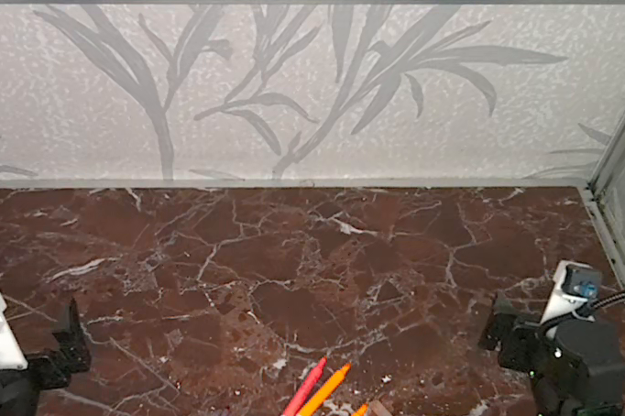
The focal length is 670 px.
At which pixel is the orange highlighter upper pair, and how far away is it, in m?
(303, 414), 0.944 m
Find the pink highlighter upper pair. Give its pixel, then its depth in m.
(321, 364), 0.999 m
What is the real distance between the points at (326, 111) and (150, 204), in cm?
35.4
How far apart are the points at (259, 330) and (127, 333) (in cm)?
20.4
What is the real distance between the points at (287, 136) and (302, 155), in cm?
5.8
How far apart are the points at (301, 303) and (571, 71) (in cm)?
58.9
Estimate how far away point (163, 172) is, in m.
1.268
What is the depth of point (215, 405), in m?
0.961
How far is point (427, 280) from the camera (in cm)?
110.3
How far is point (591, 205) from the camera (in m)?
1.243
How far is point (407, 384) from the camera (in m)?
0.986
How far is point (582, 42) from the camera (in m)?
1.070
